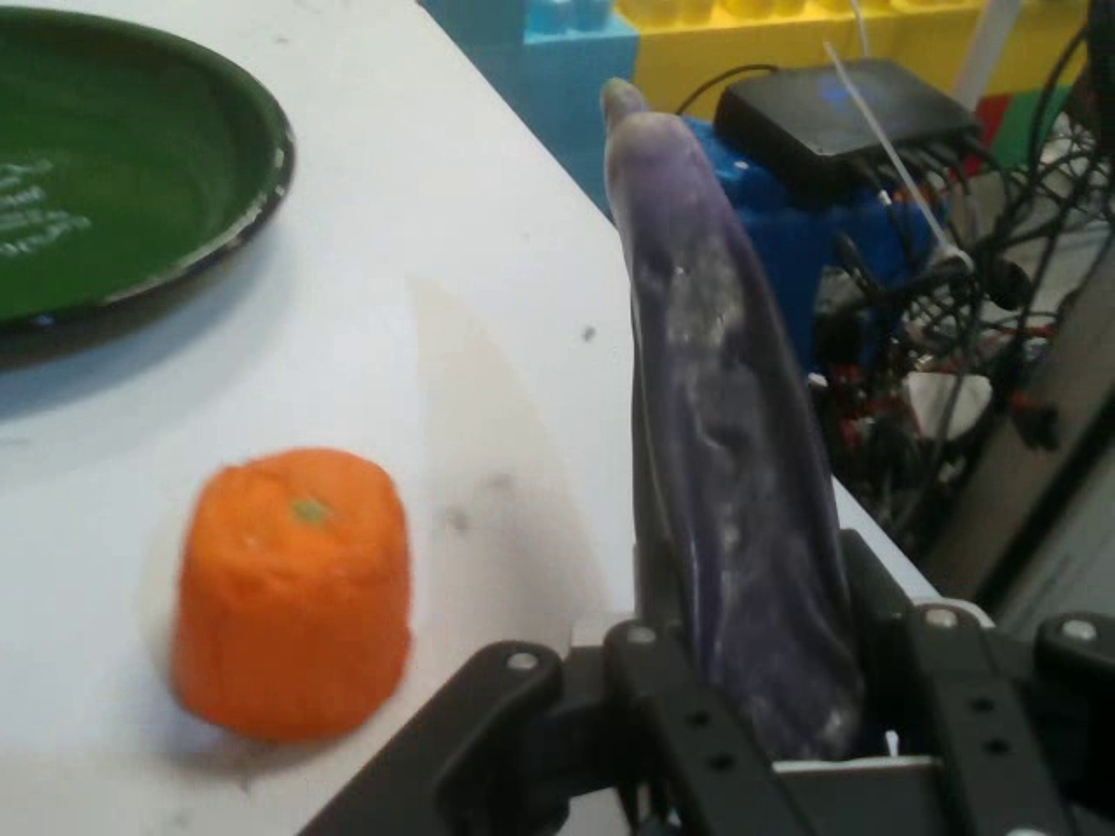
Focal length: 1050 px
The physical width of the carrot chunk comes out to 5.4 cm.
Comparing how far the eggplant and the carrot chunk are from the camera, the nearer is the eggplant.
